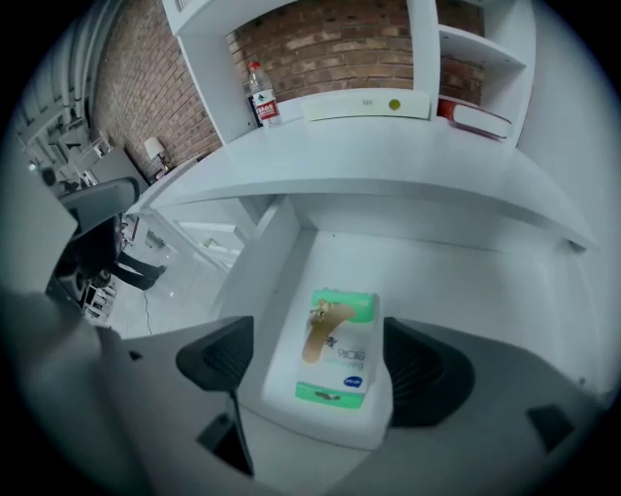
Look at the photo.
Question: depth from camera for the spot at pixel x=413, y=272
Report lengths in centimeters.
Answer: about 17.5 centimeters

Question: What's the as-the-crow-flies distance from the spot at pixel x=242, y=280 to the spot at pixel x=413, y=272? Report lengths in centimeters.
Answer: about 21.4 centimeters

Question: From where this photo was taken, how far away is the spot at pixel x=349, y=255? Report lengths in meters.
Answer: about 0.214 meters

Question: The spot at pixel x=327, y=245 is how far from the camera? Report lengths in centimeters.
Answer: about 23.4 centimeters

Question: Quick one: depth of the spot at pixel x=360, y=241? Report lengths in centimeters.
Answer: about 22.6 centimeters

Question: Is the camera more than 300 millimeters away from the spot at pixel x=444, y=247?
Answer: no

